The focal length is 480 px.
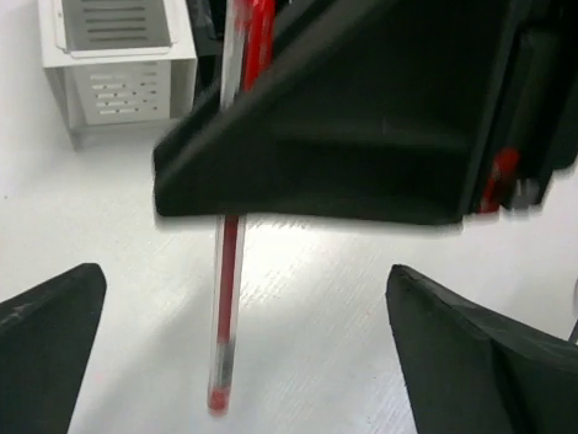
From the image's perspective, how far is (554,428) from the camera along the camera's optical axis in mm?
67

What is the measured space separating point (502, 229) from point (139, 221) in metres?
0.368

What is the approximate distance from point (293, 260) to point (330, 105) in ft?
1.112

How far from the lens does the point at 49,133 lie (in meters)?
0.435

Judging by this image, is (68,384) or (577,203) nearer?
(68,384)

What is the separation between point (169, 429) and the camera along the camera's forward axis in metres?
0.376

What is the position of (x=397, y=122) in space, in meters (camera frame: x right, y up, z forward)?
(0.027, 0.023, 0.121)

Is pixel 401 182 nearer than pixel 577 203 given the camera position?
Yes

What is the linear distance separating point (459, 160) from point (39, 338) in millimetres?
108

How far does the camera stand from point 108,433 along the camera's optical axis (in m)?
0.365

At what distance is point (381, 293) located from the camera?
1.502 feet

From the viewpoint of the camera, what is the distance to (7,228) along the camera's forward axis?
1.307 ft

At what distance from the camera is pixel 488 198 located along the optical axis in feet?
0.422

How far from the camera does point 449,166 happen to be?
0.406ft

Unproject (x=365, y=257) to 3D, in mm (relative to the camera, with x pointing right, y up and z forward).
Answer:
(73, -39, 467)

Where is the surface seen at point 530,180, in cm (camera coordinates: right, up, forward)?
(6.0, 0.9, 12.3)

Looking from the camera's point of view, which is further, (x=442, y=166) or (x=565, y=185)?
(x=565, y=185)

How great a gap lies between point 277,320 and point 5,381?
1.126 ft

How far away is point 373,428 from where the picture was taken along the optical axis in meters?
0.414

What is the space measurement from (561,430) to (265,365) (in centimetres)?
36.3

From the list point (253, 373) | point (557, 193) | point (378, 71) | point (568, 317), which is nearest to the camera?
point (378, 71)

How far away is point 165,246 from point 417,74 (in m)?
0.345

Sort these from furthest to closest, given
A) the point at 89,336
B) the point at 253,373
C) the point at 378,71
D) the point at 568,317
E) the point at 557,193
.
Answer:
the point at 557,193, the point at 568,317, the point at 253,373, the point at 89,336, the point at 378,71
